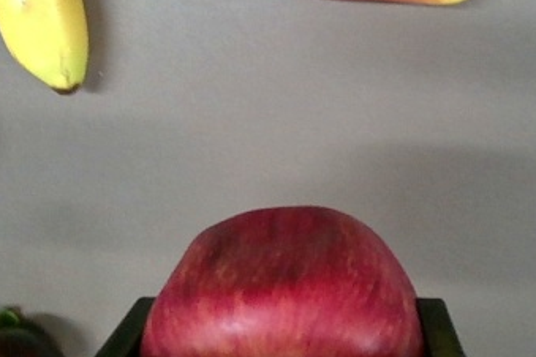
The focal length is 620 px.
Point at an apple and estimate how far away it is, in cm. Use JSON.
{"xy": [282, 348], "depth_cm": 12.0}
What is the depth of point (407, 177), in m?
0.301
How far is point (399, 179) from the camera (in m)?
0.301
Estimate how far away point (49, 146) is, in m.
0.302
